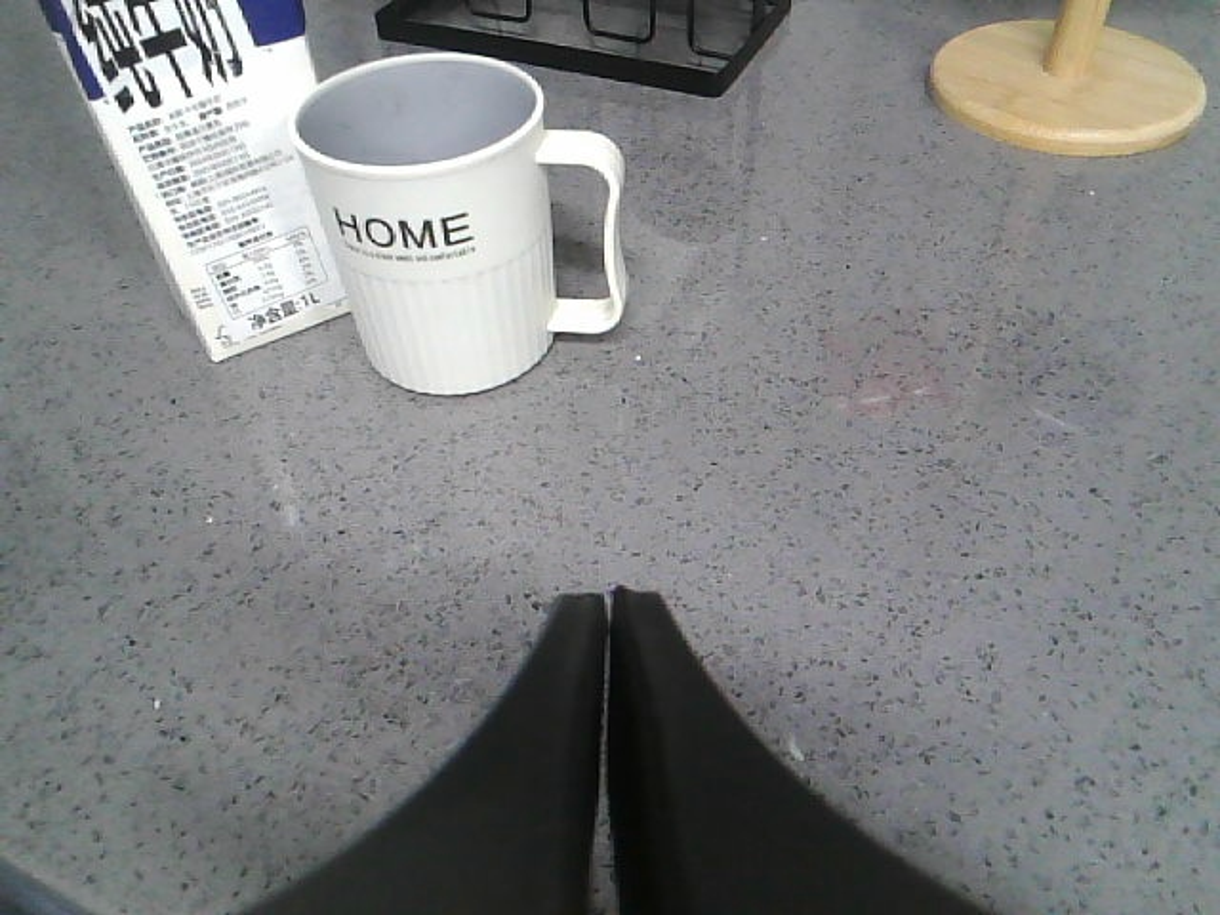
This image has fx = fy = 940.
Q: To move the milk toward the frame edge it is already nearest, should the wrist yaw right or left?
A: right
Q: Is a left pan the correct fix for the milk being off-centre?
A: yes
